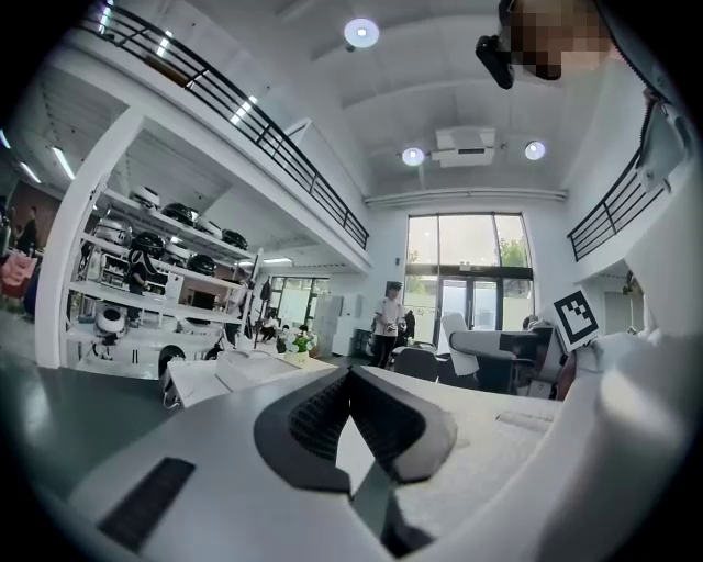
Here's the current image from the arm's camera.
- estimated depth of the surface at [422, 333] (cm): 415
- depth to the surface at [232, 318] (cm): 175
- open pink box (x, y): can't see any open pink box
- pixel of the box: [258, 369]
